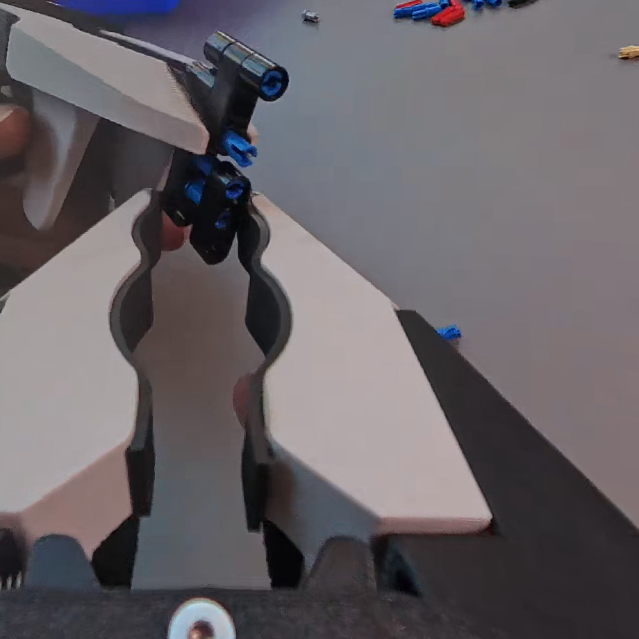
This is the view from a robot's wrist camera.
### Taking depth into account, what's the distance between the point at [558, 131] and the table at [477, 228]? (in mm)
~69 millimetres.

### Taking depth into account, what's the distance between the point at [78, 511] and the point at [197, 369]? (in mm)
~151 millimetres.

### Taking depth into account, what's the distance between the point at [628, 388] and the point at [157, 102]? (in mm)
~175 millimetres.

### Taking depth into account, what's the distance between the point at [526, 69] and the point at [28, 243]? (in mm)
~257 millimetres.

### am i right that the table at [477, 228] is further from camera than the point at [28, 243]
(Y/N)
Y.

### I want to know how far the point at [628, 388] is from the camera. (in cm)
~21 centimetres.

